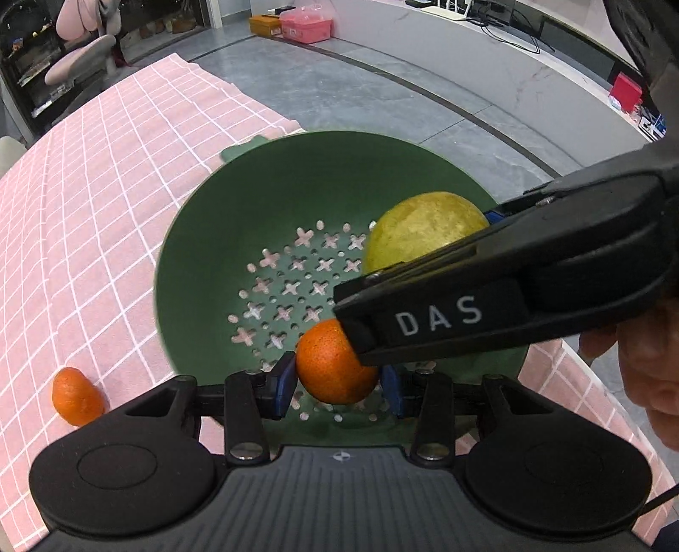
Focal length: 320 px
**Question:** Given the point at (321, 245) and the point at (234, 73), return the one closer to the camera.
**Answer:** The point at (321, 245)

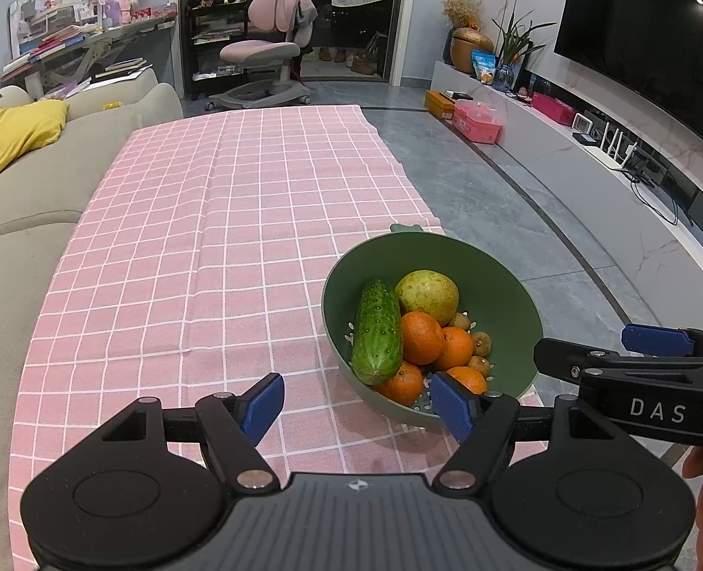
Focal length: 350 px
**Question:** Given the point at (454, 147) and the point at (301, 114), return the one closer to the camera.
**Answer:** The point at (301, 114)

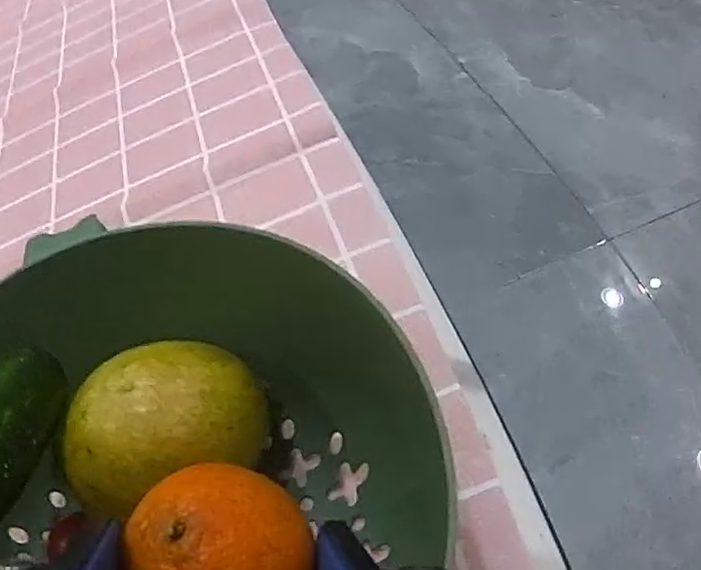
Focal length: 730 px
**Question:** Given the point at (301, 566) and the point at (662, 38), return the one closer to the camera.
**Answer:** The point at (301, 566)

